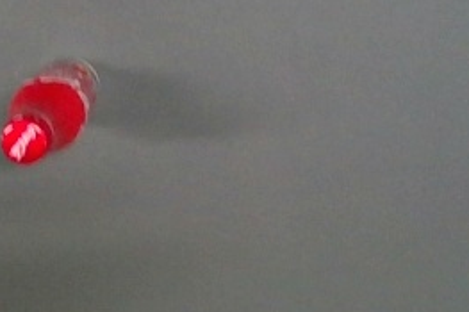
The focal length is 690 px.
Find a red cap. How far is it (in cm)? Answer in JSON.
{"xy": [24, 134], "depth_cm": 39.0}
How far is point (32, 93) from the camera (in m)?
0.45
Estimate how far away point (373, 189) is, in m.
0.59
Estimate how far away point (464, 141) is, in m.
0.59
